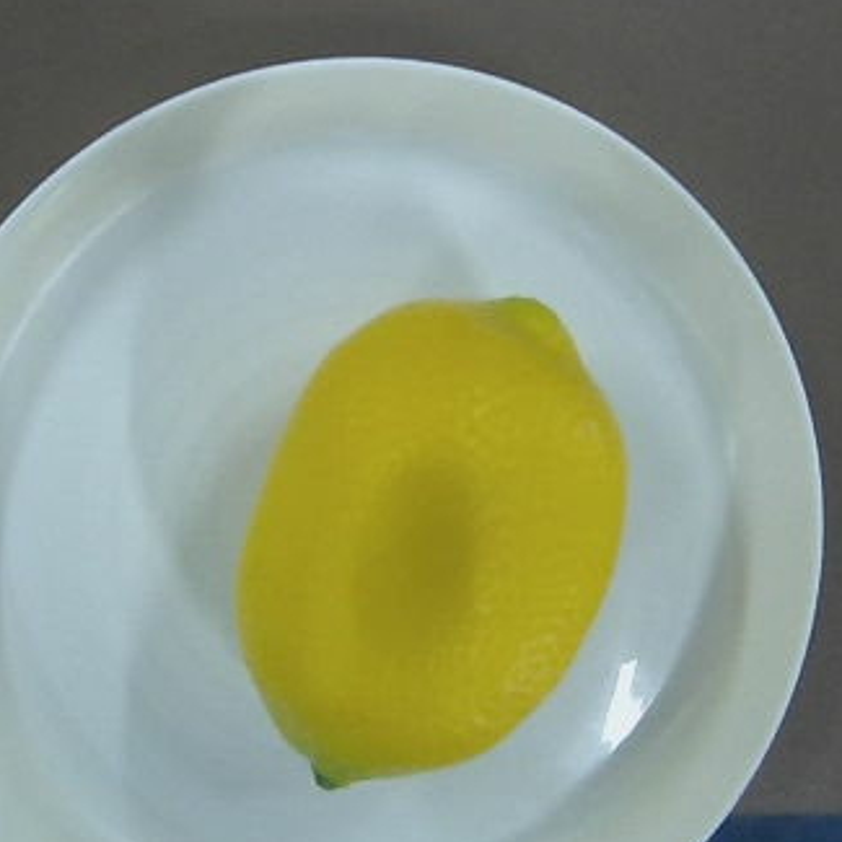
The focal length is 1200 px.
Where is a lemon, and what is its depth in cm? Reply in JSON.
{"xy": [436, 534], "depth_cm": 19.3}
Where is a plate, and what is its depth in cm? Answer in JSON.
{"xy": [117, 356], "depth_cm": 24.4}
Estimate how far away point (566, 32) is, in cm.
25.8
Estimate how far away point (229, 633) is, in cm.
24.7
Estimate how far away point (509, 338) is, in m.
0.206
